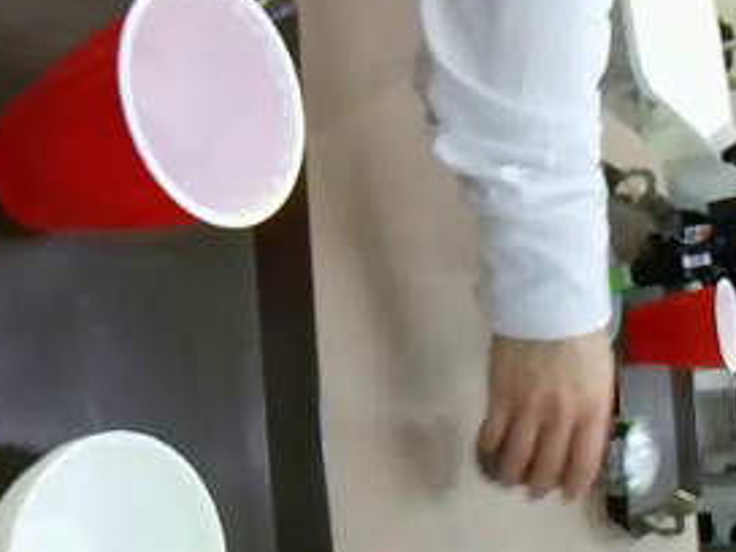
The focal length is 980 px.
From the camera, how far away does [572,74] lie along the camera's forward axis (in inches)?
21.64

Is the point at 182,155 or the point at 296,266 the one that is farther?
the point at 296,266

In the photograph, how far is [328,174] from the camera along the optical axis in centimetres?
65.1

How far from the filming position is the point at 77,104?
34.5cm

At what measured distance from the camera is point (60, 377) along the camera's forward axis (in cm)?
43.1

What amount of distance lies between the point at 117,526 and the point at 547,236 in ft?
1.040

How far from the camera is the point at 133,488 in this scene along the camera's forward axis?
1.260 feet

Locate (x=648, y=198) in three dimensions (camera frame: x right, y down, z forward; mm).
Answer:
(332, -97, 1141)

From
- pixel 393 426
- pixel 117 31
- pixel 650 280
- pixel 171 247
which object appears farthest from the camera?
pixel 650 280

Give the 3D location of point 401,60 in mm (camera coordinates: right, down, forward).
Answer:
(24, -168, 753)

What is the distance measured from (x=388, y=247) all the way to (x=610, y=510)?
0.498 metres

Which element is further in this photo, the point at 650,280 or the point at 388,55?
the point at 650,280

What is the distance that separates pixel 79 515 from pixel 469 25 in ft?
1.142

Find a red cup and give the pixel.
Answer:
(150, 104)

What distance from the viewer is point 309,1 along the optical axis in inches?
25.90

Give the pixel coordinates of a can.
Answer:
(642, 464)

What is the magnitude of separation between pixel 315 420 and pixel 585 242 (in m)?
0.199

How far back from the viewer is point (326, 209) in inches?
25.36

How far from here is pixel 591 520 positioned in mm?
995
